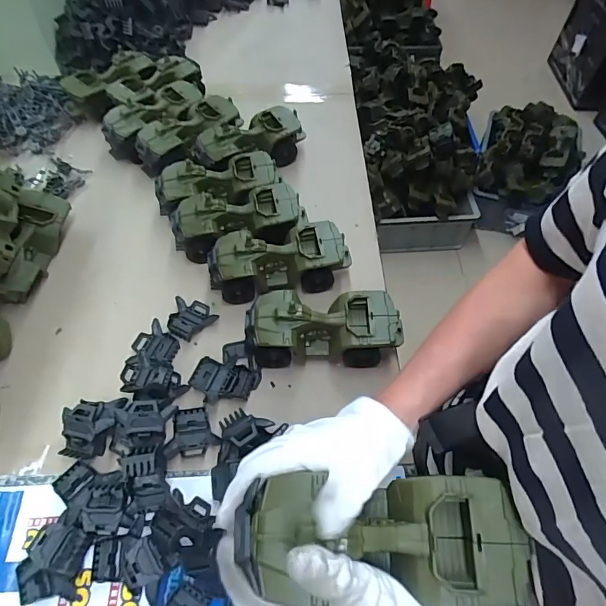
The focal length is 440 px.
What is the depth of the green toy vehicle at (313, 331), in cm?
55.5
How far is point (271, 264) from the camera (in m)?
0.575
